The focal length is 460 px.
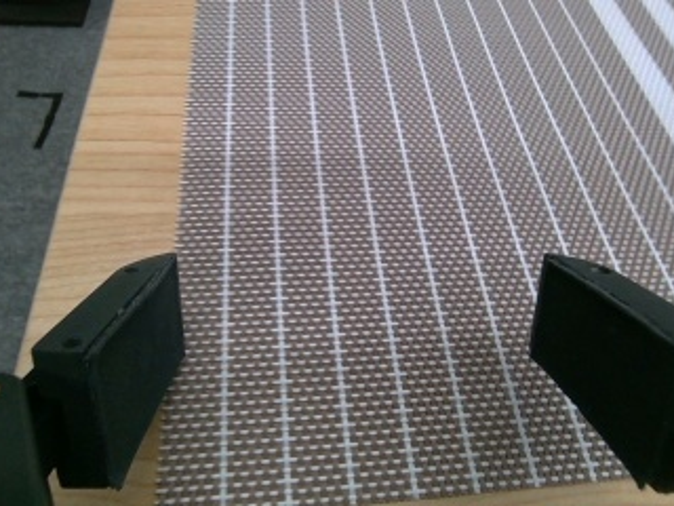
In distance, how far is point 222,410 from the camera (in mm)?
95

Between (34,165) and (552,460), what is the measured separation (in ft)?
3.404

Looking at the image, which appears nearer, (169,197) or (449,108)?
(169,197)

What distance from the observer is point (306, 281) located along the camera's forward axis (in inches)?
4.40

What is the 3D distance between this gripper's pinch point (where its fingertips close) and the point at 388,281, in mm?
8

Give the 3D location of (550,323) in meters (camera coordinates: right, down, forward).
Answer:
(0.041, 0.013, 0.088)

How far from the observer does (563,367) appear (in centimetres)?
8.5

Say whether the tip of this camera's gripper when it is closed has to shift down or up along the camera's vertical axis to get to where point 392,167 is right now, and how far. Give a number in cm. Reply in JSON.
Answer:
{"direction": "up", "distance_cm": 3.2}

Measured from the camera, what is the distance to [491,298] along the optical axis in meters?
0.115

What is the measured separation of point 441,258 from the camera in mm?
119

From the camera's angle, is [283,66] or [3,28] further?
[3,28]

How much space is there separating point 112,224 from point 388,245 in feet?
0.233

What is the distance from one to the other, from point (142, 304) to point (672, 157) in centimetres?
15.9

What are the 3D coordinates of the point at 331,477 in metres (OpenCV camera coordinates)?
(-0.001, 0.045, 0.091)

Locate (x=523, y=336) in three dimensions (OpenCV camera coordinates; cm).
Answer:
(4.4, 2.0, 11.1)

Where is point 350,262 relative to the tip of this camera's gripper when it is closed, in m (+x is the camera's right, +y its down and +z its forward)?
(-0.002, -0.005, 0.002)

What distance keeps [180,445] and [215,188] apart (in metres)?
0.065

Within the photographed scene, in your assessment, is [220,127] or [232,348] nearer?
[232,348]

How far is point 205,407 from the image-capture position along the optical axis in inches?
3.75

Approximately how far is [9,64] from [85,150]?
46.62 inches

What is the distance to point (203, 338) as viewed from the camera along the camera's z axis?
4.04 inches

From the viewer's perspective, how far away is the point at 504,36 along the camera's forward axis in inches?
6.55

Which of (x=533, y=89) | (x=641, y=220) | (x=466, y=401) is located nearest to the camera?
(x=466, y=401)

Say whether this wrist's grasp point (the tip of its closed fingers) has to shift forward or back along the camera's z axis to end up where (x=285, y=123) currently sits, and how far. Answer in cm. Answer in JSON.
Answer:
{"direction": "forward", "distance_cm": 2.3}

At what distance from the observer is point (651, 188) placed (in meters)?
0.138

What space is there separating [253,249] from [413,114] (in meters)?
0.068

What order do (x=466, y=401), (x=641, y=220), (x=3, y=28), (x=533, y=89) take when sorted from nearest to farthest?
(x=466, y=401)
(x=641, y=220)
(x=533, y=89)
(x=3, y=28)
